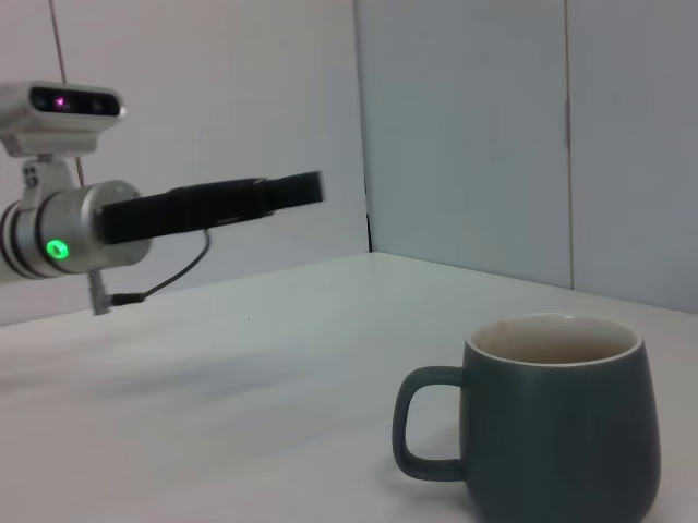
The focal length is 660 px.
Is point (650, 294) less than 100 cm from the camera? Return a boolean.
true

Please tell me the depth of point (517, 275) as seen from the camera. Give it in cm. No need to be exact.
78 cm

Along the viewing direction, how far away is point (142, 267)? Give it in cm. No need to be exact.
84 cm

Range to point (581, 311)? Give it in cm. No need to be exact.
64 cm

